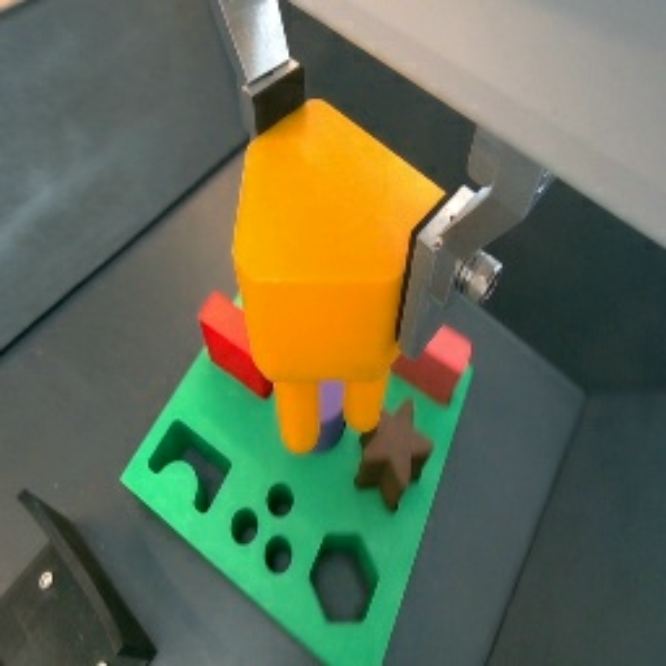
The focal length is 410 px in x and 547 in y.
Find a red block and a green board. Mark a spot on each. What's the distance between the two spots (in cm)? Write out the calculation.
Red block: at (222, 323), depth ≈ 33.4 cm
Green board: at (266, 516), depth ≈ 32.3 cm
Gap across the image ≈ 12.1 cm
Depth gap = 33.4 − 32.3 = 1.1 cm
Distance = √(gap across the image² + depth gap²) = √(12.1² + 1.1²) = 12.1 cm
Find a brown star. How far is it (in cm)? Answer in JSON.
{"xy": [394, 456], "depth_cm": 29.6}
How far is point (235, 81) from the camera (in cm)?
56.2
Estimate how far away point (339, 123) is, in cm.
14.4
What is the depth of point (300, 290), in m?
0.11
